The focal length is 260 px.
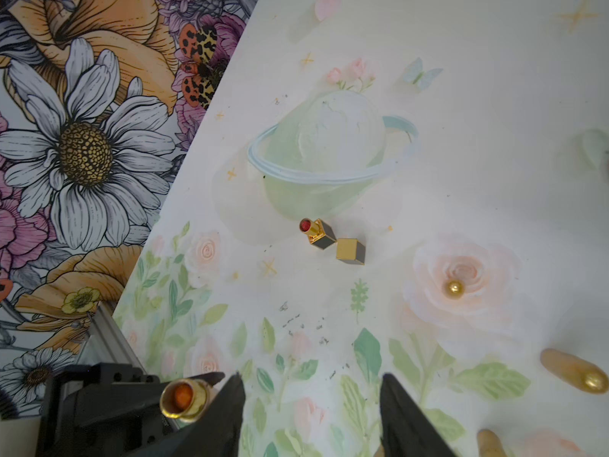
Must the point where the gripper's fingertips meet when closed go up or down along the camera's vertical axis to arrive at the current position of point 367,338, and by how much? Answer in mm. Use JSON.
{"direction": "down", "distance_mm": 63}

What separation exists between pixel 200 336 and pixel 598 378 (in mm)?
443

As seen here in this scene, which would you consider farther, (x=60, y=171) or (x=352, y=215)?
(x=60, y=171)

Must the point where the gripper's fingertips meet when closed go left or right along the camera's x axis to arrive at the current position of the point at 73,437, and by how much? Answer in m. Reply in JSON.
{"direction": "left", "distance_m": 0.135}

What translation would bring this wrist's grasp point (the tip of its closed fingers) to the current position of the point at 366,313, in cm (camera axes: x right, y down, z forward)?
(6.9, 3.9, 20.1)

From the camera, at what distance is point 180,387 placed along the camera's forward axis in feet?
0.47

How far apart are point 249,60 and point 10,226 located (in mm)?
488

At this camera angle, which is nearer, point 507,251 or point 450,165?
point 507,251

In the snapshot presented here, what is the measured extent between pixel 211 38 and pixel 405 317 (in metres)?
0.63

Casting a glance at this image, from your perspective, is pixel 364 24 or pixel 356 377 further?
pixel 364 24

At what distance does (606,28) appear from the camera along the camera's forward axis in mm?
249

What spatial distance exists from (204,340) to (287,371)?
15.9 centimetres

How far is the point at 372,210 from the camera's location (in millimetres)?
320

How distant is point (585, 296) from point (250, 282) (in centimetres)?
36.8

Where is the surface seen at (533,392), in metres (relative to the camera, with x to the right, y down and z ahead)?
(0.198, 0.132, 0.210)

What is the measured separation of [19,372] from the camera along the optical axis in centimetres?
51.0

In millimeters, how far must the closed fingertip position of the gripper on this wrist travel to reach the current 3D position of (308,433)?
264

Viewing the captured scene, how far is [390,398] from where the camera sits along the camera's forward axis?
7.8 centimetres

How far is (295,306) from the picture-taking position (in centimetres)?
34.1

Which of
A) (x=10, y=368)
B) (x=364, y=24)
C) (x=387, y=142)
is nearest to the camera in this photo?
(x=387, y=142)

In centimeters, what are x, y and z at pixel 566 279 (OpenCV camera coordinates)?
(23.1, 4.2, 21.8)

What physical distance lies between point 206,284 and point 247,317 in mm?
103

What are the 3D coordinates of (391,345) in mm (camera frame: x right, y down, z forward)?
(95, 120, 273)

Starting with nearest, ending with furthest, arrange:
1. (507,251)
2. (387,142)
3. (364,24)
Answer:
(507,251) < (387,142) < (364,24)

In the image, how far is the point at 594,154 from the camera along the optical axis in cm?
23.0

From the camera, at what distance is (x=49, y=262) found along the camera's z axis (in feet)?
1.59

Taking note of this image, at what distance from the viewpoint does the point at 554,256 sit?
226mm
